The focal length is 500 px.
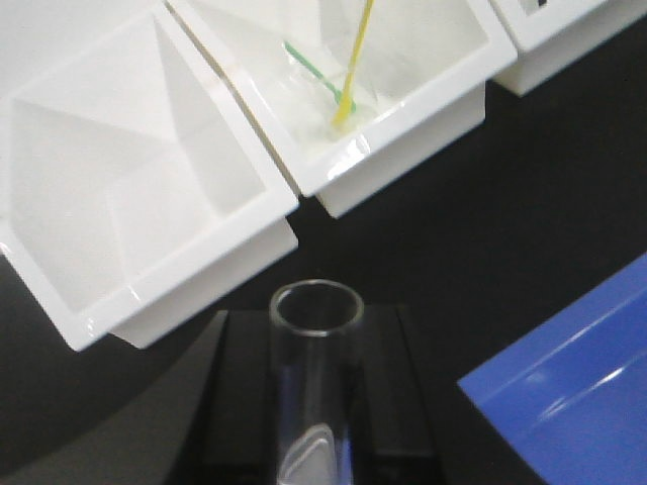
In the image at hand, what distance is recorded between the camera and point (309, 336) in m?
0.09

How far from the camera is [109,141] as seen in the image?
1.469ft

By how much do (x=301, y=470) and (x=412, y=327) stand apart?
0.04 meters

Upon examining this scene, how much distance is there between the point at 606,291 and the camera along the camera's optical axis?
0.22 metres

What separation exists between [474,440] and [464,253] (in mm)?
240

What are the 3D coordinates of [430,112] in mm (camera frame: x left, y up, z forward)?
(-73, 66, 303)

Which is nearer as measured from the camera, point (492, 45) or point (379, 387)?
point (379, 387)

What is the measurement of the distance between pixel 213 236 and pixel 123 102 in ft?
0.70

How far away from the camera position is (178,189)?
17.19 inches

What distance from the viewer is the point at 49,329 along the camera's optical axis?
0.39 m

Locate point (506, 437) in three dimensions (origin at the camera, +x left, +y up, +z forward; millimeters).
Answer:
(-91, -101, 230)

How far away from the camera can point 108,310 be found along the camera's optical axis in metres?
0.29

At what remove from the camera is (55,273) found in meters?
0.30

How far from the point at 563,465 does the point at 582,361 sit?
0.150 ft

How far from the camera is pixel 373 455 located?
2.70 inches

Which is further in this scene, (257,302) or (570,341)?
(257,302)

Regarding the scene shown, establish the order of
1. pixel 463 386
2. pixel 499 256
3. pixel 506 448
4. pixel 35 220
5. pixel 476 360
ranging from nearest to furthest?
1. pixel 506 448
2. pixel 463 386
3. pixel 476 360
4. pixel 499 256
5. pixel 35 220

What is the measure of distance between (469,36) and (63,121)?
331mm

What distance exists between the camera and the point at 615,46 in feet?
1.20

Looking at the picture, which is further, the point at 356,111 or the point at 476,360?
the point at 356,111

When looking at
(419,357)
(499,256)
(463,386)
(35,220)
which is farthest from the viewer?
(35,220)

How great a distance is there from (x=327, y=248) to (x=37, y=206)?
19.4cm

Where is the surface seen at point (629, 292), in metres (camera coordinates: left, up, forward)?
(-0.142, -0.033, 0.221)
